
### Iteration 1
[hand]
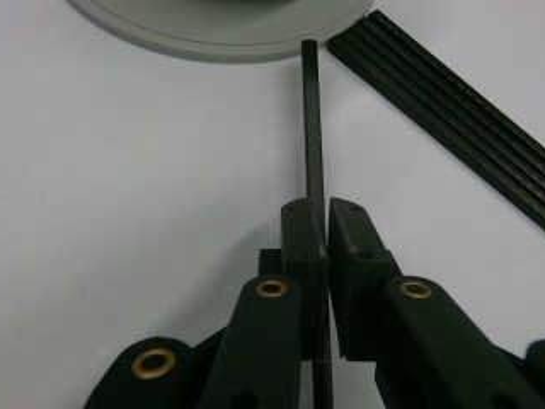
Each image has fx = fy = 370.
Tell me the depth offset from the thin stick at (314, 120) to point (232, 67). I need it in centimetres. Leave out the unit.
2.5

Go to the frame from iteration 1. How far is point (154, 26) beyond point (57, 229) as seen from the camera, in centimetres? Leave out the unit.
3.4


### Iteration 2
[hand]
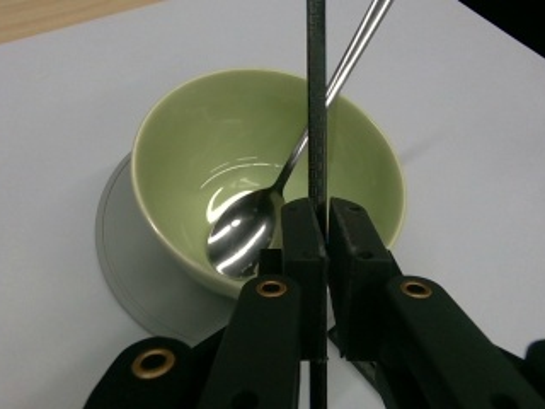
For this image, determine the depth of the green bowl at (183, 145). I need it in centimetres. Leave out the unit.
19.1

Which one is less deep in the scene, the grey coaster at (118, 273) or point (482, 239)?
grey coaster at (118, 273)

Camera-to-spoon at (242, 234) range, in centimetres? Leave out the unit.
18.0


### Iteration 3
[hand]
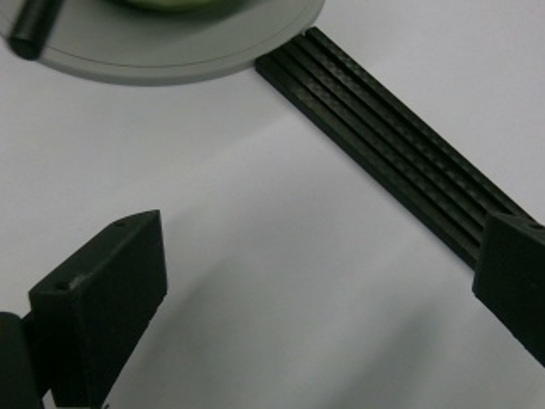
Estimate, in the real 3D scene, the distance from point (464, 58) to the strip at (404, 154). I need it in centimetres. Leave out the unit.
6.8

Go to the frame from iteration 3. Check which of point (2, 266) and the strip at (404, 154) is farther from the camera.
strip at (404, 154)

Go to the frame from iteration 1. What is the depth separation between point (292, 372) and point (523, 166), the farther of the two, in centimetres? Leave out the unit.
8.8

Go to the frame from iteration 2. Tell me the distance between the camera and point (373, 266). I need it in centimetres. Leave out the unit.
7.5

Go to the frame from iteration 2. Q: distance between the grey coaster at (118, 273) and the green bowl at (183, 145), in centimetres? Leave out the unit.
7.3

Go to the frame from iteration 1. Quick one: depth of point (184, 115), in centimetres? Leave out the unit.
13.6

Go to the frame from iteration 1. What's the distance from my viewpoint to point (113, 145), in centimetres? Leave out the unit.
12.7

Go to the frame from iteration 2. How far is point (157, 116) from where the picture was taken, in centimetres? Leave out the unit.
16.9

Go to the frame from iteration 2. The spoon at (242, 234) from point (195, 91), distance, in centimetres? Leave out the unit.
7.4

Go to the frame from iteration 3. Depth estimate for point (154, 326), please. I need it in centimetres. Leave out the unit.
10.5

